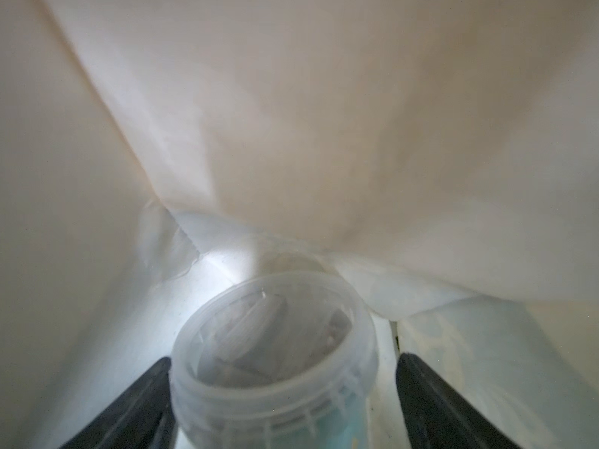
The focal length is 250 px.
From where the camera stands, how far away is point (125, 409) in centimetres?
6.5

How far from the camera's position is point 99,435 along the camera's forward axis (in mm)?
58

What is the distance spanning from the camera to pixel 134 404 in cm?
6.7

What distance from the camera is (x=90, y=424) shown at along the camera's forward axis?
0.061 m

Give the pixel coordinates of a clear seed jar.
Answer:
(274, 339)
